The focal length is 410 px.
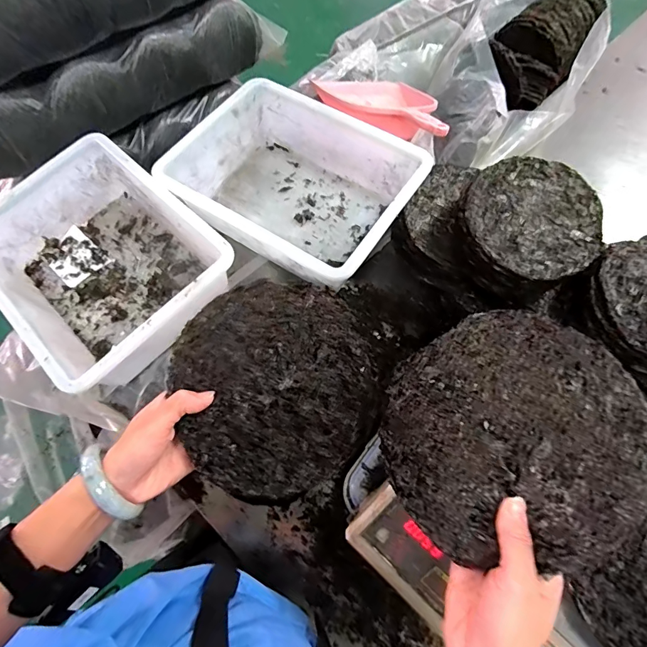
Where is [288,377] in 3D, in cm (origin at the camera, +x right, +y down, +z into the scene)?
(-3.4, 5.3, 40.2)

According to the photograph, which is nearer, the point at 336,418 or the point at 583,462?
the point at 583,462

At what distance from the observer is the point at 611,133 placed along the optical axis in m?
1.13

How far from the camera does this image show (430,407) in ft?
1.21

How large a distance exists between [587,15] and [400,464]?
1.32 meters

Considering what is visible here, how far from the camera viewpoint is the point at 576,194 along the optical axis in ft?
2.07

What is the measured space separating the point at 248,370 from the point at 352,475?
0.955ft

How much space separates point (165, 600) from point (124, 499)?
14.8 cm

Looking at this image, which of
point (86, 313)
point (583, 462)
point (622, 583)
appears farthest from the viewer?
point (86, 313)

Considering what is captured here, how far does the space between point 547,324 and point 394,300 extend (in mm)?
523

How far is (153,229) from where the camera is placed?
2.344 feet

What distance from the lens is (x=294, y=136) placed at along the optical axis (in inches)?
30.04

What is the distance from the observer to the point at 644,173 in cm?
106.5

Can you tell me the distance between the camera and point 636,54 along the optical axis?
1.21 m

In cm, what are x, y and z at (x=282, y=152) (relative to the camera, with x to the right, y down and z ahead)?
(-8.0, -33.5, 79.4)

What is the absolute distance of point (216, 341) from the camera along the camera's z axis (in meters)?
0.38

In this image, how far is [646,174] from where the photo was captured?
1.06m

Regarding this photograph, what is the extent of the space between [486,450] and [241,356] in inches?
9.08

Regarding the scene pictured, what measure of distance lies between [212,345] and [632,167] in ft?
4.06

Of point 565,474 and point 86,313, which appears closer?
point 565,474

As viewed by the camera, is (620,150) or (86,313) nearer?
(86,313)

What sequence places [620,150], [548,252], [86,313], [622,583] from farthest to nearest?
[620,150] > [86,313] > [548,252] > [622,583]

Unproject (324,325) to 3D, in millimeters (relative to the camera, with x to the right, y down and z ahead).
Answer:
(1, 2, 427)
